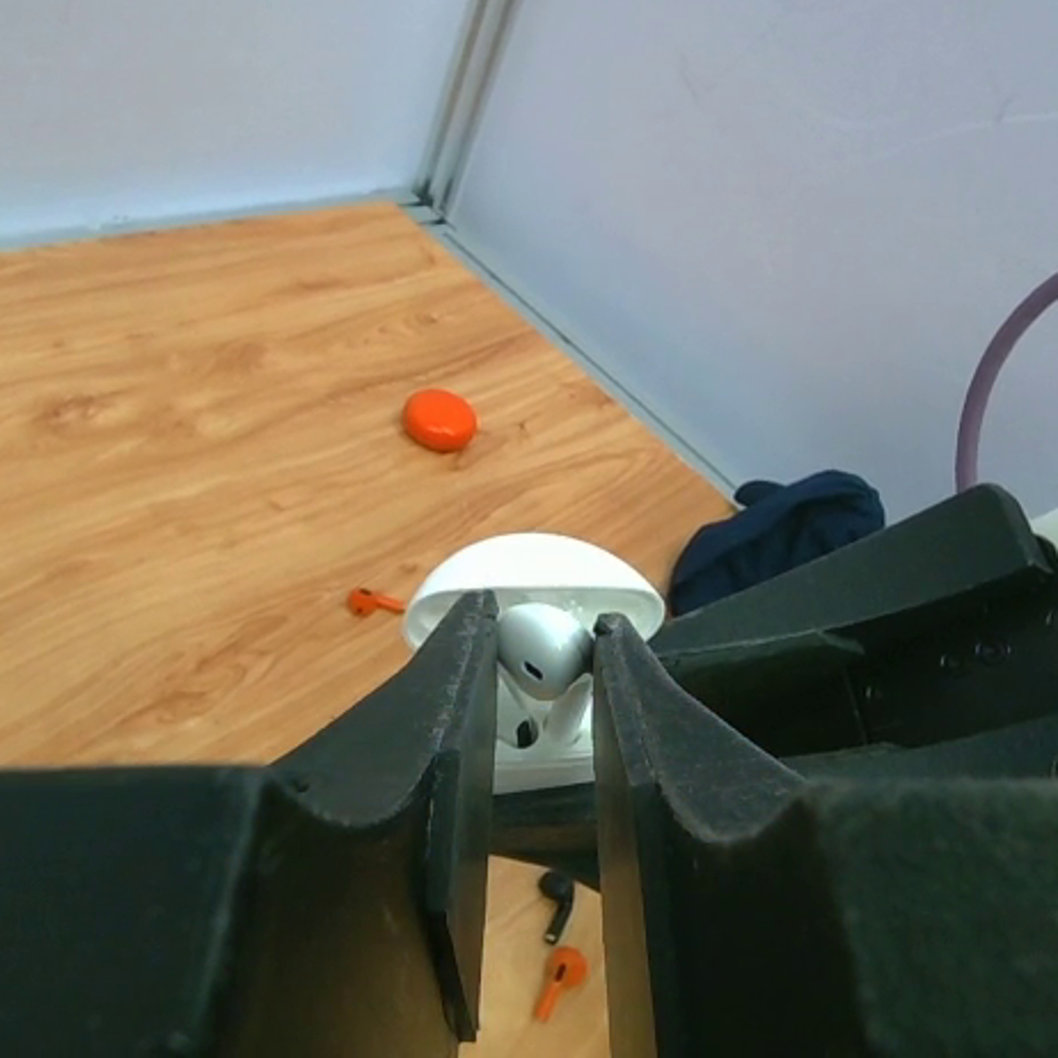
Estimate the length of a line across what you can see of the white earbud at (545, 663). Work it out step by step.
True span ≈ 1.5 cm
Edge pixels: (545, 605), (545, 699)
Span in pixels = 699 - 605 = 94 px
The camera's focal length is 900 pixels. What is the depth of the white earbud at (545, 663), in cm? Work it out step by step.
Distance from the camera = focal length * true span / span in pixels = 900 * 1.5 / 94 = 14.4 cm
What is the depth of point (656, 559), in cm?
59.8
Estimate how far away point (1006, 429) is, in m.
0.624
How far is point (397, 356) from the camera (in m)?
0.647
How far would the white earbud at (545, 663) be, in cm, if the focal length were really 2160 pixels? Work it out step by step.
Distance from the camera = focal length * true span / span in pixels = 2160 * 1.5 / 94 = 34.5 cm
